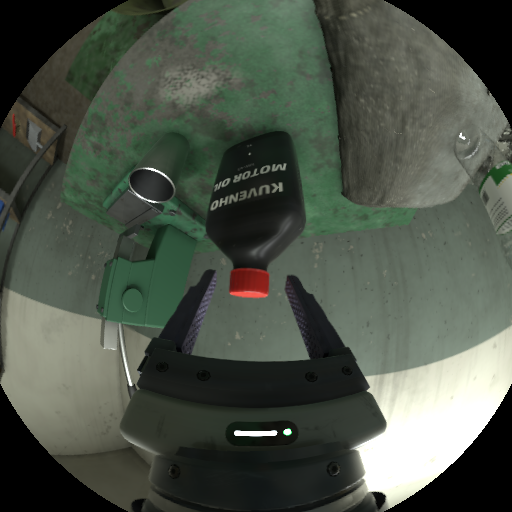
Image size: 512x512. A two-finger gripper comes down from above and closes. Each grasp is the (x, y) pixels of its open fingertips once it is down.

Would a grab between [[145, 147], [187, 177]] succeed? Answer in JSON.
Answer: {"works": true}

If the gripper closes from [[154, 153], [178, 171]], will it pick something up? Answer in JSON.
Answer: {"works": false, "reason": "too_narrow"}

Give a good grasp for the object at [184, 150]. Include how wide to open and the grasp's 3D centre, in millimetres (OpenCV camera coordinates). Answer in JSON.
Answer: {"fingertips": [[133, 160], [183, 184]], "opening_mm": 90, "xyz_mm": [-141, -122, 202]}

